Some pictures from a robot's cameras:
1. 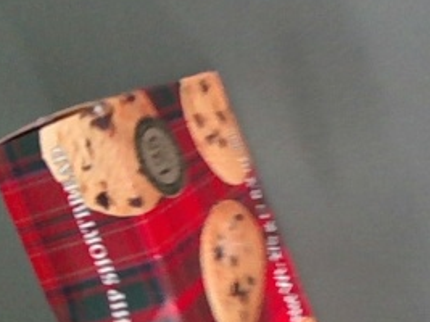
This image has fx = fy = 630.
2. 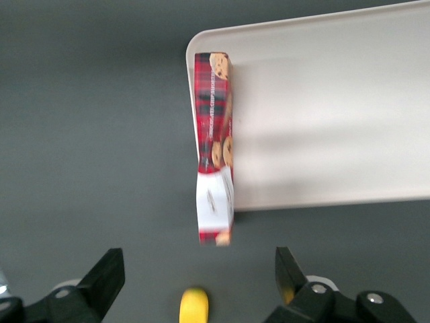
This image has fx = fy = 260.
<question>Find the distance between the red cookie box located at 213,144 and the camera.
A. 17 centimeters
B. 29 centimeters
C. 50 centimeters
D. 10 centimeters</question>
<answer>B</answer>
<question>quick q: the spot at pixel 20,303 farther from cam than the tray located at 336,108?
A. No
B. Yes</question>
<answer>A</answer>
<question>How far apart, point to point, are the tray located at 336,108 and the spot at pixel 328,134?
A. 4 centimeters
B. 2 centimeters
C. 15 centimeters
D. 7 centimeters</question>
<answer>A</answer>
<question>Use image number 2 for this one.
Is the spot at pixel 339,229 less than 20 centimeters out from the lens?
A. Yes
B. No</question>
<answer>B</answer>
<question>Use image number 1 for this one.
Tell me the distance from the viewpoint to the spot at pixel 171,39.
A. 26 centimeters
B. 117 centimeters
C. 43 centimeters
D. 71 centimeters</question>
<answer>A</answer>
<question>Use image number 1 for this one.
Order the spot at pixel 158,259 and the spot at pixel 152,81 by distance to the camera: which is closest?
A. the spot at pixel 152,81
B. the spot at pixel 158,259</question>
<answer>B</answer>
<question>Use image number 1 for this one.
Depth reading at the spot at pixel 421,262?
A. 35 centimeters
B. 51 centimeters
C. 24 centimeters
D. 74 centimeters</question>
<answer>C</answer>
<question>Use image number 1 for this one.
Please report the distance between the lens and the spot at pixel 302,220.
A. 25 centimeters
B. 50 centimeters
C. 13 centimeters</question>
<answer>A</answer>
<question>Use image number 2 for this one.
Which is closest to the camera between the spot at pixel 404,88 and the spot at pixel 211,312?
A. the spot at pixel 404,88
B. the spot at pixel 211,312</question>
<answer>A</answer>
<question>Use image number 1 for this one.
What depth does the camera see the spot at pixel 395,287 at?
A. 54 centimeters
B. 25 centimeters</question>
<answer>B</answer>
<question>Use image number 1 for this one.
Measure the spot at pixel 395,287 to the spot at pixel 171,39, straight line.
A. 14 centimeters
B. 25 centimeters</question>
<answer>A</answer>
